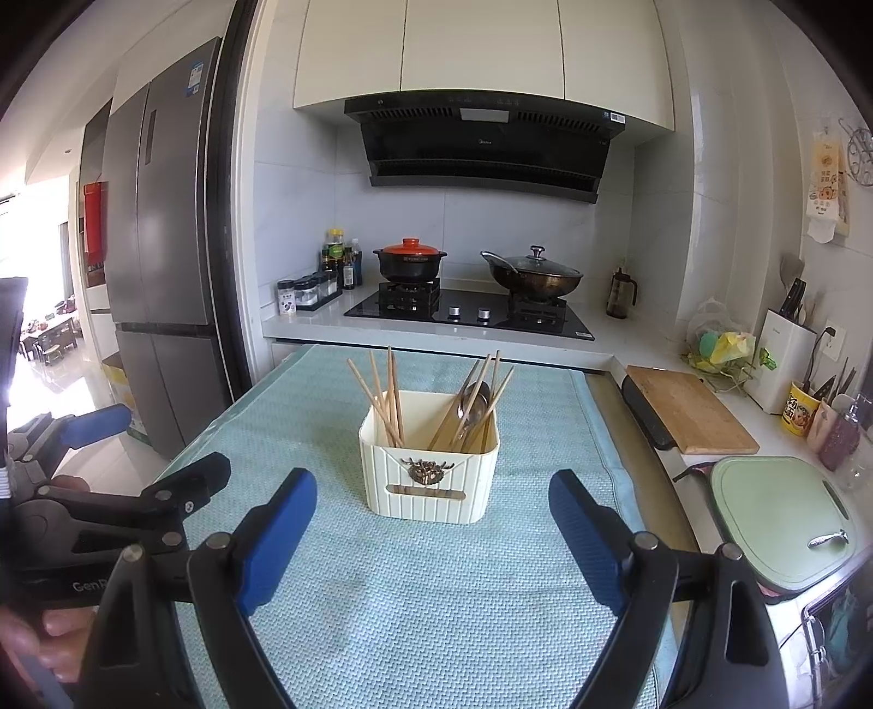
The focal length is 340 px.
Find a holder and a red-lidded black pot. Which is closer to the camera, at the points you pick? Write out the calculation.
Holder: pixel (430, 464), depth: about 36.0 cm
Red-lidded black pot: pixel (411, 262), depth: about 102.7 cm
Compare the depths: 36.0 < 102.7
Closer: holder
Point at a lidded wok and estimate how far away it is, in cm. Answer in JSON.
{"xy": [532, 276], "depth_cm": 91.9}
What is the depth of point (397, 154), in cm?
102.0
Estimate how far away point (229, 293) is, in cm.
83.4
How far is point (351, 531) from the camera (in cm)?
39.3
